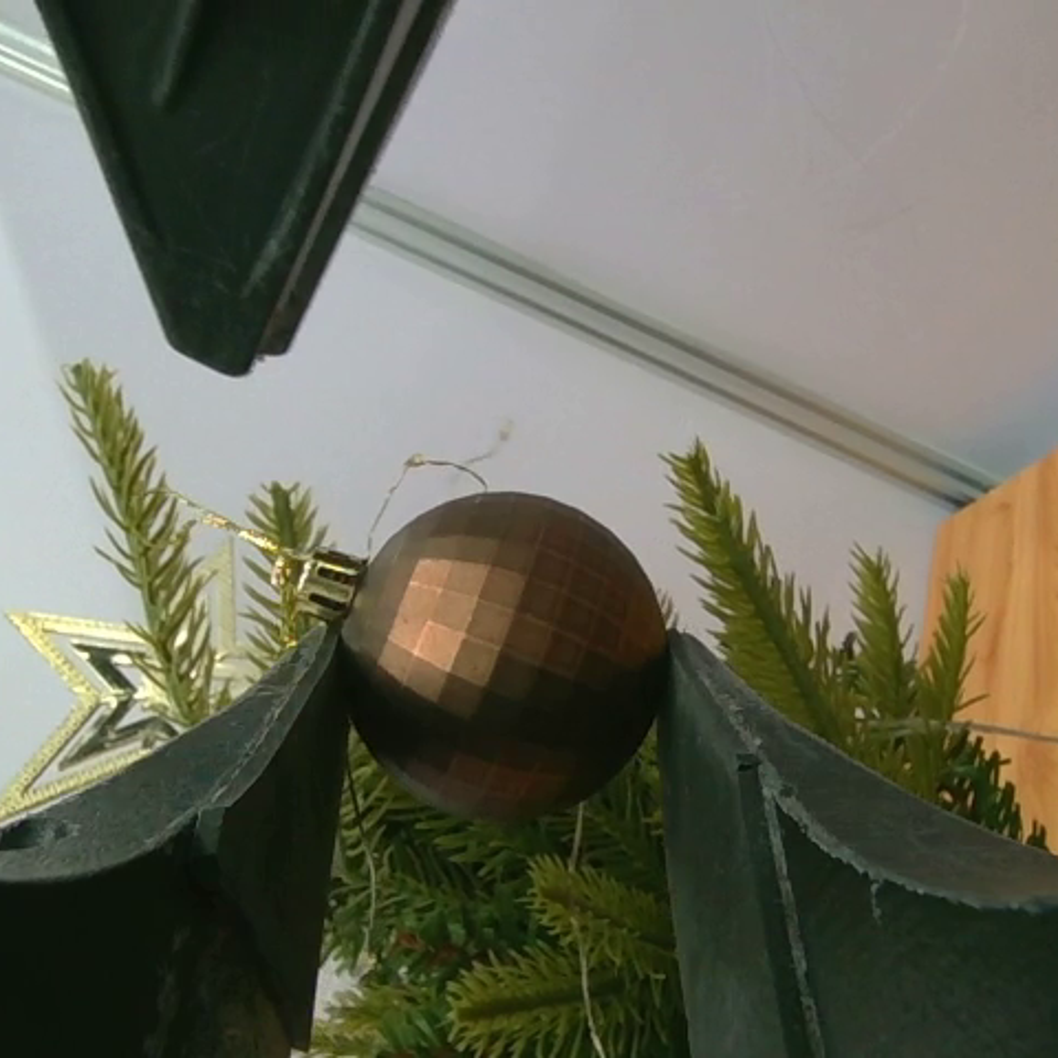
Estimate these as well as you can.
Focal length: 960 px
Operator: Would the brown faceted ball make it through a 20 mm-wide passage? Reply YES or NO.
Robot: NO
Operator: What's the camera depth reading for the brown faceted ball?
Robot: 120 mm
